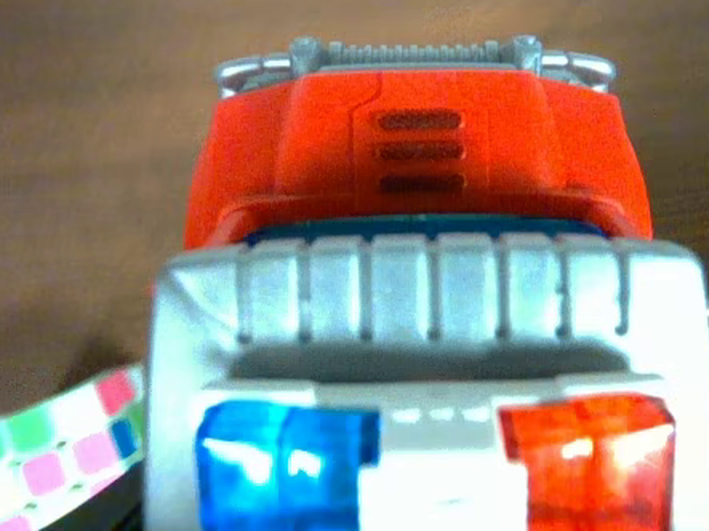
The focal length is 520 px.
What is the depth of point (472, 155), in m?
0.075
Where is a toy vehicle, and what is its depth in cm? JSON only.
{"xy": [431, 368], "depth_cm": 6.1}
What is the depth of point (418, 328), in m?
0.060
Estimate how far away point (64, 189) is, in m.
0.278
